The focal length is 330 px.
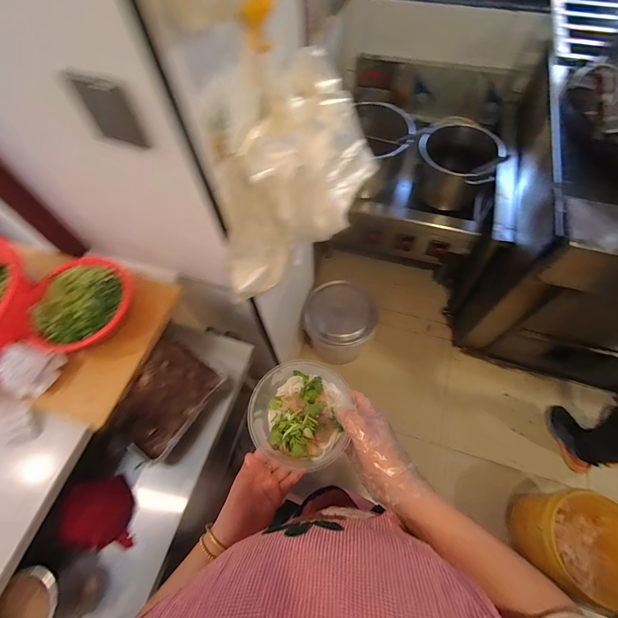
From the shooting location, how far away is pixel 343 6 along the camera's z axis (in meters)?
1.25

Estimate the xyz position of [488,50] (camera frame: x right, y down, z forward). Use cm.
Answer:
(76.5, -110.2, 138.7)

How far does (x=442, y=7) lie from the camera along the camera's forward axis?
53.16 inches

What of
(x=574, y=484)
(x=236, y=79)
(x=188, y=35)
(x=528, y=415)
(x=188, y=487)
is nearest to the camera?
(x=188, y=35)

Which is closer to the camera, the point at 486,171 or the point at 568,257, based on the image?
the point at 568,257

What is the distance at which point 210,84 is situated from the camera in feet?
1.41

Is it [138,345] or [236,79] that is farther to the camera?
[138,345]

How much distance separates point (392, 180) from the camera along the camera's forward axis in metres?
1.48

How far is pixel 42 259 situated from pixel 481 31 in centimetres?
179.4

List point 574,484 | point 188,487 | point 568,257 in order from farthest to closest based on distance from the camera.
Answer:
point 574,484 > point 568,257 > point 188,487

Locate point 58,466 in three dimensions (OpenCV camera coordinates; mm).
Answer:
(-440, 276, 573)

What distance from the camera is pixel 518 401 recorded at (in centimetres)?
141.6

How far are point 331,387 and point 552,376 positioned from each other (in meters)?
1.51

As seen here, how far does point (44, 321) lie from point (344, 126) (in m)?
0.68

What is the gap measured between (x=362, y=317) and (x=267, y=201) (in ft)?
2.73

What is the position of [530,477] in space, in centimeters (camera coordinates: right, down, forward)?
(88.1, 66.8, 129.3)

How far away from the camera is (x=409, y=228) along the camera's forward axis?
1.44 metres

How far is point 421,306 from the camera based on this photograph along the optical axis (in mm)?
1678

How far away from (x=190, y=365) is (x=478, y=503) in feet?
4.00

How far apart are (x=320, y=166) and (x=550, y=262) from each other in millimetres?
741

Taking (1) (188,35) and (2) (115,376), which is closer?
(1) (188,35)

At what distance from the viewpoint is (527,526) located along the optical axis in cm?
107.0

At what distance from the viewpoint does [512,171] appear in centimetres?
125.8
